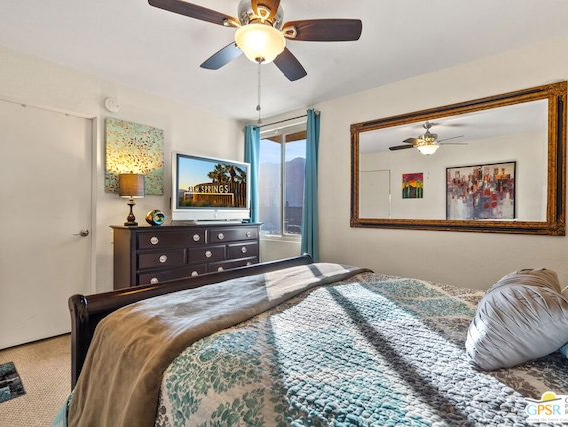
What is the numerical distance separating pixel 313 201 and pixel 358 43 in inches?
70.0

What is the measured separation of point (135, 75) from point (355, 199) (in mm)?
2625

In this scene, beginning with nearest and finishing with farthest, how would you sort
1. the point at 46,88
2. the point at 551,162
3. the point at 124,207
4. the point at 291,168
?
1. the point at 551,162
2. the point at 46,88
3. the point at 124,207
4. the point at 291,168

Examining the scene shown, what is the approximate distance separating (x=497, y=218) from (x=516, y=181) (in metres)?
0.34

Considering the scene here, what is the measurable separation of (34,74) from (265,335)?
3.21 m

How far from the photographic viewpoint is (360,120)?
10.9 ft

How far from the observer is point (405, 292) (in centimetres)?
165

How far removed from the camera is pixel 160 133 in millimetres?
3579

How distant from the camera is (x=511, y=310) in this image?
0.85 meters

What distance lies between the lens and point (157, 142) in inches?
140

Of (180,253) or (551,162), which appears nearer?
(551,162)

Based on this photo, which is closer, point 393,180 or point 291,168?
point 393,180

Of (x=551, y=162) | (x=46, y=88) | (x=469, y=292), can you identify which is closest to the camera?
(x=469, y=292)

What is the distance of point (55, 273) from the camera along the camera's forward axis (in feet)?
9.80

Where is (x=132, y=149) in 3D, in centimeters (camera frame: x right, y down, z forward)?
(-167, -71, 334)

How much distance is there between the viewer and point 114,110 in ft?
10.5

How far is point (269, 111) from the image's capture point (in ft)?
13.1

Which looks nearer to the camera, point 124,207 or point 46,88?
point 46,88

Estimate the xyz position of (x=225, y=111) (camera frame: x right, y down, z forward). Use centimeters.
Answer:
(-79, -138, 406)

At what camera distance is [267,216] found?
4.41 m

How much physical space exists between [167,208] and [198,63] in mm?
1733

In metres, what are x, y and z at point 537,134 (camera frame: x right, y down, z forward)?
(2.05, -0.64, 2.31)

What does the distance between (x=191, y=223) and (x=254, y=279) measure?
6.74ft
